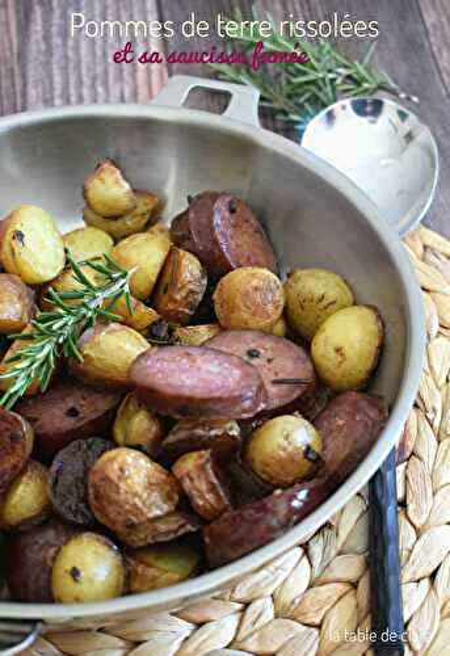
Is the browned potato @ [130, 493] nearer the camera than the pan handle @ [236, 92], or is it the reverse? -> The browned potato
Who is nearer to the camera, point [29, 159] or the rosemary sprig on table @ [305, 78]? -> Point [29, 159]
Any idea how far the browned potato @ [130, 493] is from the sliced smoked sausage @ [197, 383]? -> About 5.7 cm
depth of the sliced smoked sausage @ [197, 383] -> About 57.6 cm
